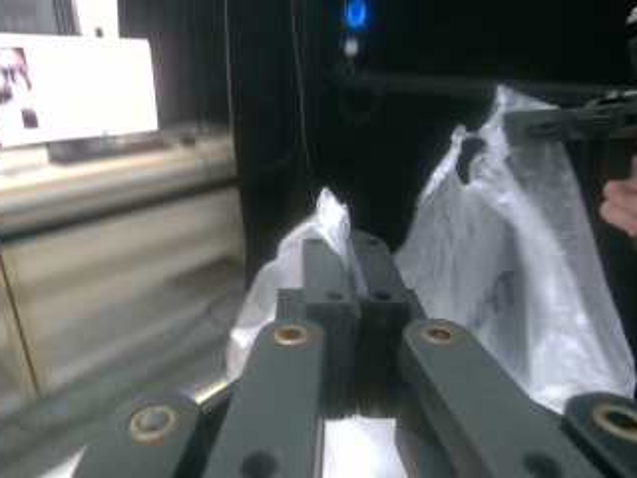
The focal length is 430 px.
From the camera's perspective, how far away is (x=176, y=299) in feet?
6.579

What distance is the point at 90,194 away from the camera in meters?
1.342

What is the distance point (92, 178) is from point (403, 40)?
109.3 cm

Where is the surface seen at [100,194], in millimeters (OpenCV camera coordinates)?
(-709, -146, 1370)

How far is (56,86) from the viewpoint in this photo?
58.17 inches

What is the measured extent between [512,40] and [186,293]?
1659mm

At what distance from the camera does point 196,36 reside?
6.145 ft

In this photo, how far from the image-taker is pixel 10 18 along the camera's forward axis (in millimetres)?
1374

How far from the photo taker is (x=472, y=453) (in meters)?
0.050

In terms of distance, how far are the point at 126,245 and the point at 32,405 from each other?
603 millimetres

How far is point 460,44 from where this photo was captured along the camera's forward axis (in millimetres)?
1293

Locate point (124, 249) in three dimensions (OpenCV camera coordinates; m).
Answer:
(-0.718, 0.040, 1.562)

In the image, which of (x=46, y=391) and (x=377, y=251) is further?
(x=46, y=391)

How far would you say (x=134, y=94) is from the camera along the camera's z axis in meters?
1.707

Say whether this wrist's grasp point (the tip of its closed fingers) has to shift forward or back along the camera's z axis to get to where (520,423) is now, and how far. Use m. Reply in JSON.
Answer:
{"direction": "back", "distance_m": 0.061}

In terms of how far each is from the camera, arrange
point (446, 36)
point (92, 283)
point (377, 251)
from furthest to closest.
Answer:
point (92, 283) > point (446, 36) > point (377, 251)

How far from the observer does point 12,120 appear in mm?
1406

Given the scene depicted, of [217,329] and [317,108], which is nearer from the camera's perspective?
[317,108]

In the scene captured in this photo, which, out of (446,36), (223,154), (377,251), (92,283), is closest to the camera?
(377,251)

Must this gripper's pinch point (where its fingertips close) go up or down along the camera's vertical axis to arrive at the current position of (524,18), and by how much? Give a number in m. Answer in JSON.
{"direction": "up", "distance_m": 0.593}

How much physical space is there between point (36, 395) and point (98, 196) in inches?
28.09

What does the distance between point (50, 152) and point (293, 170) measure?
0.880 meters

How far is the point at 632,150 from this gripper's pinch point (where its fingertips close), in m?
0.274

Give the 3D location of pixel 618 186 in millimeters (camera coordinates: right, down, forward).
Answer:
(212, -38, 314)

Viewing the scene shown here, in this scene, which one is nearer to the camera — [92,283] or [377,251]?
[377,251]

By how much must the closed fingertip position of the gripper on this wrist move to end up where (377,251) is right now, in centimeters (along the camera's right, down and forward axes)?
(0.9, -0.5, -1.3)

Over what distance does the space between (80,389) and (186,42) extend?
1.456m
